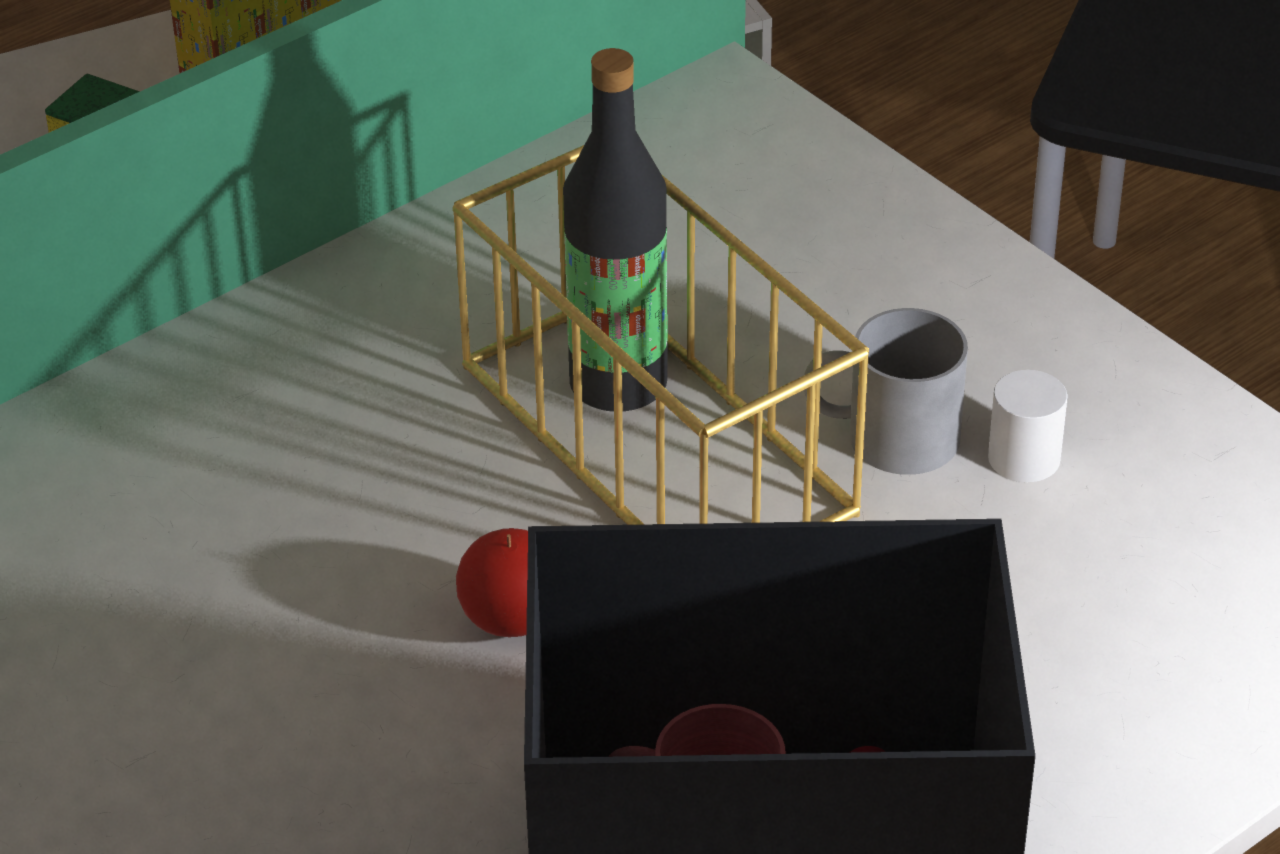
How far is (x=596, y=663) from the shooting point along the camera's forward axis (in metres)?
2.05

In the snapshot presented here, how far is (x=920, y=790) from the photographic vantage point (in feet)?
6.03

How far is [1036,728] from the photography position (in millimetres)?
2130

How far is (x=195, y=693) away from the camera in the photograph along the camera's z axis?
2162 mm

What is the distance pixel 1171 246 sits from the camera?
378.3 centimetres

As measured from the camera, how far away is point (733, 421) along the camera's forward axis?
2.13 metres

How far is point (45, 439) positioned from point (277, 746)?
1.223 feet

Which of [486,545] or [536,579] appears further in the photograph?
[486,545]

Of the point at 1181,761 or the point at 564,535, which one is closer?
the point at 564,535

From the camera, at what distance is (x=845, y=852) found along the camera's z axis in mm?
1877

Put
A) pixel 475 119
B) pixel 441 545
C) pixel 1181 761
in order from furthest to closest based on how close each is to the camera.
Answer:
pixel 475 119
pixel 441 545
pixel 1181 761

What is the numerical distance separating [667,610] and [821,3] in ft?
7.47

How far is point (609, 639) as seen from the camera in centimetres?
203.0

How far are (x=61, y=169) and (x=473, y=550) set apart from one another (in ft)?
1.43

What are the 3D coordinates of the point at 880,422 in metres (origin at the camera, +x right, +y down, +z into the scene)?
(0.178, -0.003, 2.293)

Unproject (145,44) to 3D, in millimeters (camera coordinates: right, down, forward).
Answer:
(-473, -366, 2971)

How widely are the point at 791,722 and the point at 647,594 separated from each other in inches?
6.19
